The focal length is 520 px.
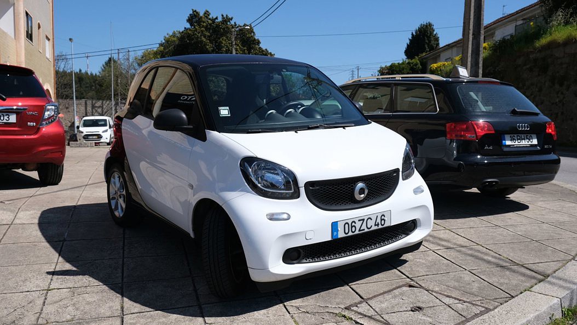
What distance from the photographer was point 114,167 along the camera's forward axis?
17.4 feet

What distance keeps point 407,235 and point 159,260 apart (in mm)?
2022

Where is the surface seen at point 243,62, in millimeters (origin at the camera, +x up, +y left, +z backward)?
(848, 378, -4414)

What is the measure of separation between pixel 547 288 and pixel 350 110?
2.03m

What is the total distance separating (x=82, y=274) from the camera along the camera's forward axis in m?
3.95

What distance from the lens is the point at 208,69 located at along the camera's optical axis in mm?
4188

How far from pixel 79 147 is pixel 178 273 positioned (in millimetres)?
16136

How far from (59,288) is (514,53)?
23.9m

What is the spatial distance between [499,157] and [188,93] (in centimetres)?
350

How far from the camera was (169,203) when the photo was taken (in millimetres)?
4117

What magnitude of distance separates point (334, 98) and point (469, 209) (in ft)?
8.96

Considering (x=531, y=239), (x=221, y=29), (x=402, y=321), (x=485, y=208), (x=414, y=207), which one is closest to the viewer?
(x=402, y=321)

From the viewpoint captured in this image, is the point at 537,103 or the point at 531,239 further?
the point at 537,103

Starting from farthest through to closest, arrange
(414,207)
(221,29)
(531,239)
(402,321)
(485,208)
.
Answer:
1. (221,29)
2. (485,208)
3. (531,239)
4. (414,207)
5. (402,321)

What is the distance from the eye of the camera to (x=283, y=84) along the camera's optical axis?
448 cm

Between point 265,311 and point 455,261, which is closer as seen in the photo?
point 265,311

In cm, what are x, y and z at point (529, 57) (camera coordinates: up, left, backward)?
(455, -1045, -2259)

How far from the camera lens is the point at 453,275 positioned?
3943 mm

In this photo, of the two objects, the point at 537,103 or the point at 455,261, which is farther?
the point at 537,103

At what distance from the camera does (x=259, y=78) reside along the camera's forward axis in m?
4.33

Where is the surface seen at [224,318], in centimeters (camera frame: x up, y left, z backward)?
(-96, 40, -321)

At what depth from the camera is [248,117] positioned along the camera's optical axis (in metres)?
3.90

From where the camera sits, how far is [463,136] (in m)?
5.63
